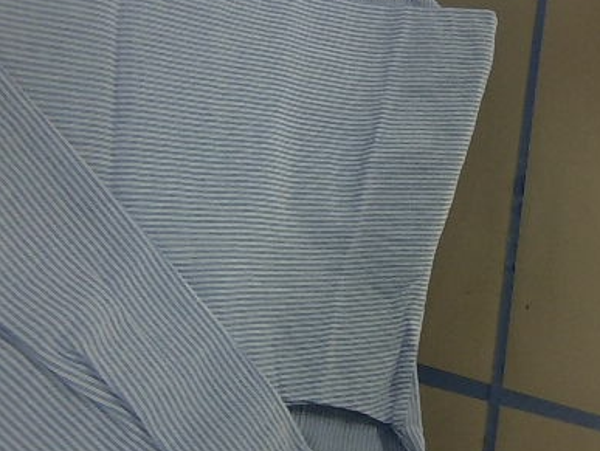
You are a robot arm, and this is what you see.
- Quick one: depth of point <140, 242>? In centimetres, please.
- 28.7 cm
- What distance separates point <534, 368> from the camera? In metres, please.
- 0.431 m
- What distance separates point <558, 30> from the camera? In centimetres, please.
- 49.1 cm
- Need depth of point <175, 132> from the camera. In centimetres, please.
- 30.6 cm
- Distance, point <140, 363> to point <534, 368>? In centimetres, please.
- 25.6 cm
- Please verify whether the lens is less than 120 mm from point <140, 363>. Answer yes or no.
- no
